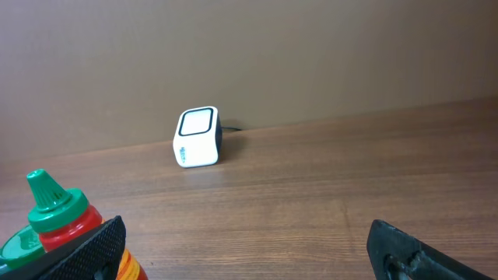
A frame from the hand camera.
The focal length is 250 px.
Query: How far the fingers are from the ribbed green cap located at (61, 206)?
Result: approximately 16.8 centimetres
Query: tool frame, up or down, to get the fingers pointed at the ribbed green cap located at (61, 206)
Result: down
